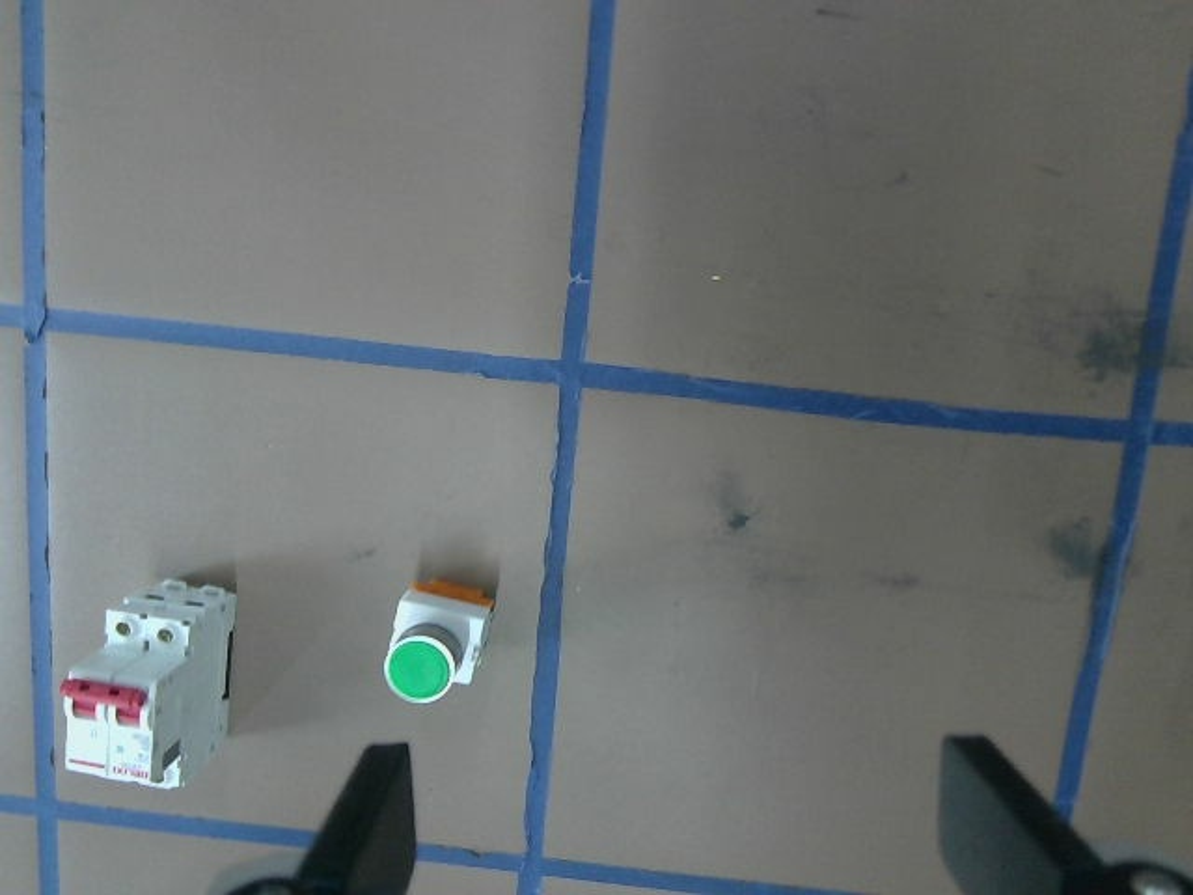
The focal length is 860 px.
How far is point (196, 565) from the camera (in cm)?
39.6
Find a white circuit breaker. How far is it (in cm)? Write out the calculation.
Pixel: (146, 698)
Endpoints: (138, 782), (152, 589)
Size in the image = sqrt((152 - 138)**2 + (782 - 589)**2) = 194 px
Real size ~ 8.0 cm
Depth = focal length * real size / size in the image = 860 * 8.0 / 194 = 35.5 cm
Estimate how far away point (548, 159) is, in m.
0.359
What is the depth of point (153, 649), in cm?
36.1
